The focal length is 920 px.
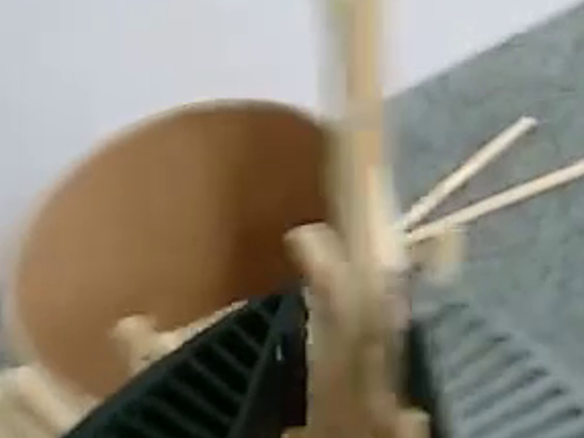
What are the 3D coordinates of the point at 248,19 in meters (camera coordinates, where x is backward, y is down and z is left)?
(-0.484, -0.105, 0.023)

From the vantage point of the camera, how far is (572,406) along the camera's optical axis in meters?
0.10

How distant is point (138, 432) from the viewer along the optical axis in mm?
102

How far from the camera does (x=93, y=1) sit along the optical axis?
450mm

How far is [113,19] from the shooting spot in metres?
0.46

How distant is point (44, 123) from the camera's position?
47.9 centimetres

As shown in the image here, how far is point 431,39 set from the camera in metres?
0.55

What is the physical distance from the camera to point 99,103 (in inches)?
19.03

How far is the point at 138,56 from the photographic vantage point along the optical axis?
0.47m

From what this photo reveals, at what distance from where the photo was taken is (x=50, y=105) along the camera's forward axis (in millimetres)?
475
